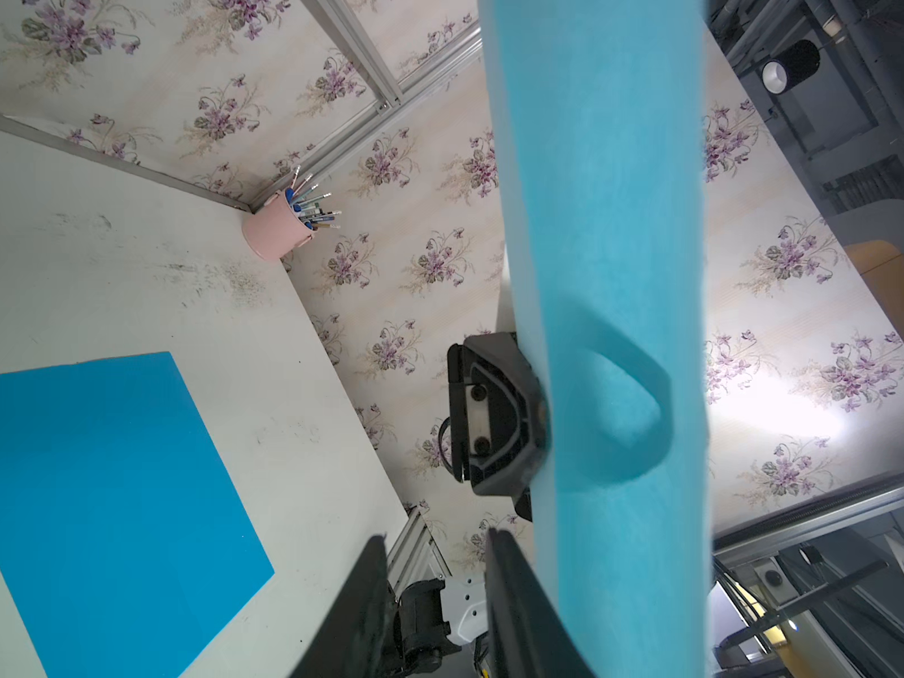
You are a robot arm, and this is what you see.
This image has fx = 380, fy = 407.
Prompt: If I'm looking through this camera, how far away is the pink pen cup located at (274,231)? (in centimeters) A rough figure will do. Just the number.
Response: 76

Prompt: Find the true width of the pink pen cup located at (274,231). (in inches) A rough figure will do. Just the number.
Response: 5

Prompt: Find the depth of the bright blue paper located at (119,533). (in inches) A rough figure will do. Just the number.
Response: 14

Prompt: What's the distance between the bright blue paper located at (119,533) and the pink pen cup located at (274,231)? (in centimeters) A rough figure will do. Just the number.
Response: 54

